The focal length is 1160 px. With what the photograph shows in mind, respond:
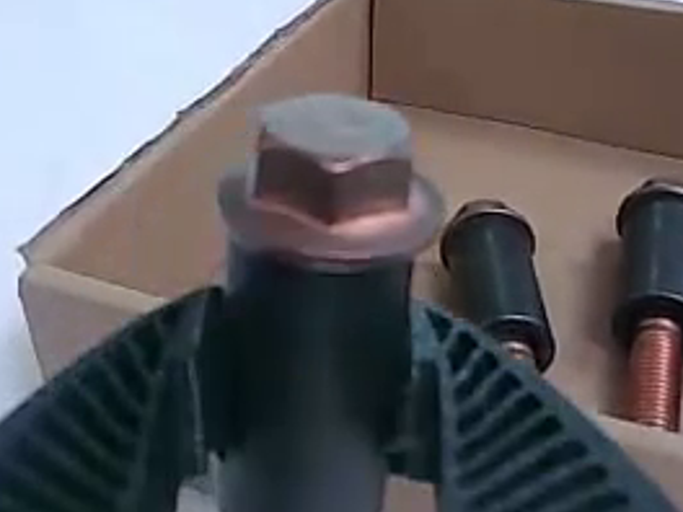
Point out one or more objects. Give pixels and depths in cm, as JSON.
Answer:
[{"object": "cardboard box", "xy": [668, 89], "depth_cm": 28.2}]

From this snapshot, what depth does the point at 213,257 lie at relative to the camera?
0.262 m

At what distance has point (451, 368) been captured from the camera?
117 mm

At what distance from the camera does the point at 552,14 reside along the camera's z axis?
0.941 feet

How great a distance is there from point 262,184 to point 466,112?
0.691 feet

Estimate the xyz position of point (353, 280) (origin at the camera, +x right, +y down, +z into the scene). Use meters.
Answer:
(0.001, 0.002, 0.111)

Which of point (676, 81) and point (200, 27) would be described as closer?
point (676, 81)

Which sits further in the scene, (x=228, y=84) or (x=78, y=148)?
(x=78, y=148)

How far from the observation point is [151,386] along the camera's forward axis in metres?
0.112

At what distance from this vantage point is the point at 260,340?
116 millimetres

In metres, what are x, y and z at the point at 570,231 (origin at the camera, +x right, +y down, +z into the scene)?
(0.053, -0.006, 0.272)

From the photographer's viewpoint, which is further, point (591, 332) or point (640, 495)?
point (591, 332)

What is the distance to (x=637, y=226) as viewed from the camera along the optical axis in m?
0.245

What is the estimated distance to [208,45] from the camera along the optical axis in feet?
1.286

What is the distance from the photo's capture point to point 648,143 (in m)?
0.294

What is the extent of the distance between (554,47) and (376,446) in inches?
7.51

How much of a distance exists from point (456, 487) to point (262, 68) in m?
0.175

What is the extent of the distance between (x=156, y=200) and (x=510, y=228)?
0.244 feet
